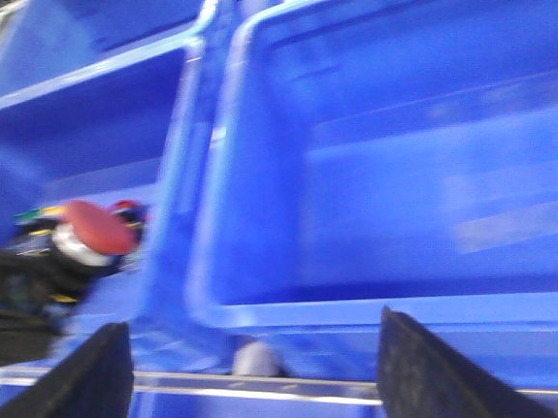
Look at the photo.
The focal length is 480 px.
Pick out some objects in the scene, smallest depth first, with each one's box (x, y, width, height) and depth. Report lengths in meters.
- red and white object: [52, 200, 85, 67], 0.226 m
- blue plastic bin: [187, 0, 371, 385], 0.527 m

